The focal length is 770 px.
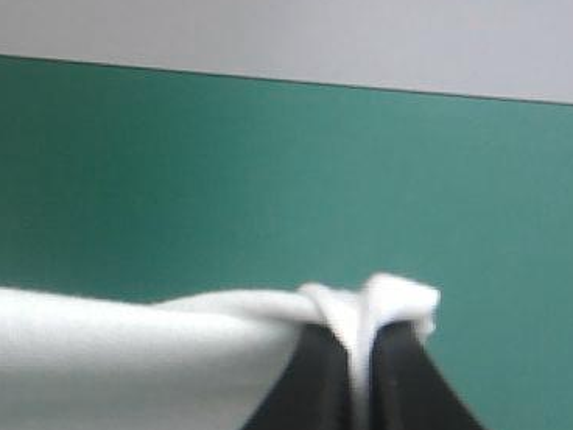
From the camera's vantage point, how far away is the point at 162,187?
1.925 feet

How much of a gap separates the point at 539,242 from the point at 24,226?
0.372 meters

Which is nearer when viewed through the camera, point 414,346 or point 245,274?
point 414,346

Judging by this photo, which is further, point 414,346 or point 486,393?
point 486,393

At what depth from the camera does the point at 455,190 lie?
1.905 ft

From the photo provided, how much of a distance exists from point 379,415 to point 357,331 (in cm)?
1.8

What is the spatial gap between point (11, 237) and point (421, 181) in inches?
11.83

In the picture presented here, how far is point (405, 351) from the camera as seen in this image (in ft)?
0.340

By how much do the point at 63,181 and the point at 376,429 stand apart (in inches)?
20.74

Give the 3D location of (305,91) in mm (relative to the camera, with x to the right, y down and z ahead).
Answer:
(16, -104, 639)

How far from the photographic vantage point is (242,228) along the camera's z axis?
0.565m

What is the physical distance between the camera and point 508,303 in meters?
0.527

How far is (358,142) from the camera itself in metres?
0.608

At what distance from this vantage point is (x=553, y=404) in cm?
48.6

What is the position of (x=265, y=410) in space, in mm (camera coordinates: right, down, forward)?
(-2, 23, 91)

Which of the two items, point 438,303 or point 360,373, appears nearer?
point 360,373

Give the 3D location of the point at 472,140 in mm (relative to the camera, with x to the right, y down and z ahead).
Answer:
(149, -59, 606)

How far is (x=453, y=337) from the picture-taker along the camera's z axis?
51.4 cm

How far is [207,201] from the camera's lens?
57.9 centimetres

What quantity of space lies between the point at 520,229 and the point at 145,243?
273 mm

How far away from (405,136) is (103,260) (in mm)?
249
